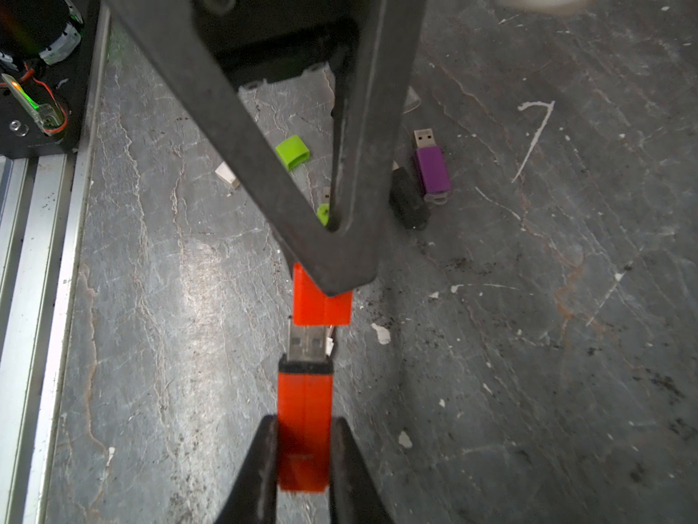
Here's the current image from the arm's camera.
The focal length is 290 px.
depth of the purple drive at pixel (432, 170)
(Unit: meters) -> 0.201 meters or so.
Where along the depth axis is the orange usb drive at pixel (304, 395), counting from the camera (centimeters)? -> It's roughly 8.9 centimeters from the lens.
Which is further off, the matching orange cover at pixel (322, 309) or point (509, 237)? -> Point (509, 237) lies farther out.
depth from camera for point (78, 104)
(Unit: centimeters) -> The camera is 19.5 centimeters from point (78, 104).
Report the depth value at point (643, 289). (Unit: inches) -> Point (643, 289) sits about 7.9 inches away.
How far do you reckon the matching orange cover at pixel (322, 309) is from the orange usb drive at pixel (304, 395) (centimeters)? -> Estimated: 2.8 centimeters.
